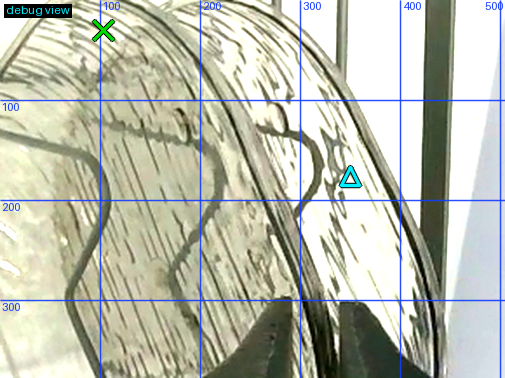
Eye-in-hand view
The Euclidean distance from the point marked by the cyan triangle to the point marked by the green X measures 8.4cm.
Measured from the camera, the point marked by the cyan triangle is 16.7cm away.
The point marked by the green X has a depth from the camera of 20.0cm.
